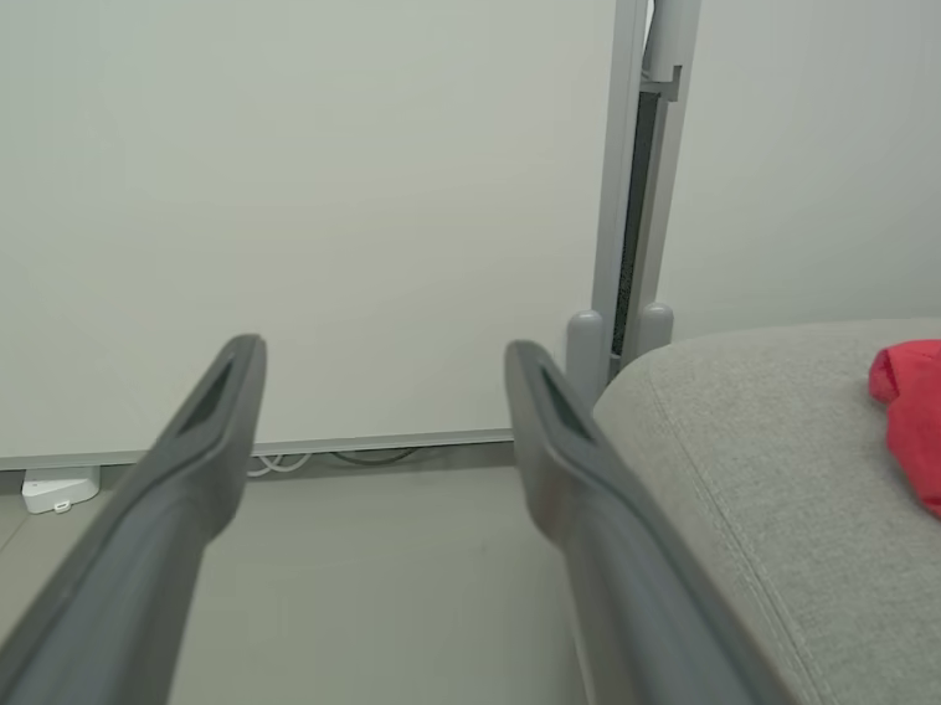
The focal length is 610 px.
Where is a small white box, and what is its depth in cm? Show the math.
Position in the image: (55, 488)
Edges: (22, 492), (98, 487)
Span in the image = √((98 - 22)² + (492 - 487)²) = 76 px
True span ≈ 9.6 cm
Depth = focal length · true span / span in the image = 610 · 9.6 / 76 = 77.1 cm
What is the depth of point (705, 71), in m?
0.582
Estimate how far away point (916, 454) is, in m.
0.260
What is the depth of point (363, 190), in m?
0.631
